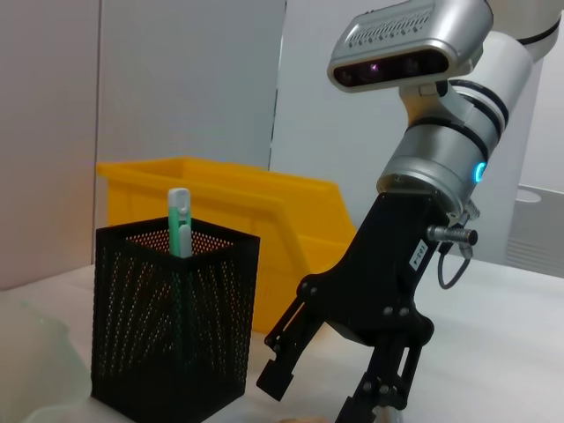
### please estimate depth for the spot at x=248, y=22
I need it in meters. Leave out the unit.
0.784

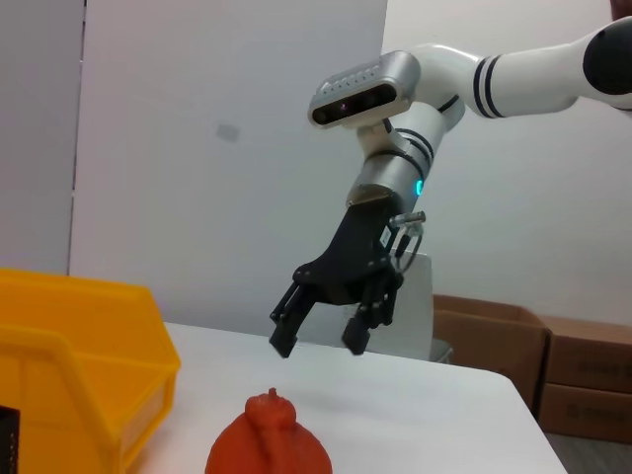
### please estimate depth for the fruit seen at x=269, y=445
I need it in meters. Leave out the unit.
0.383

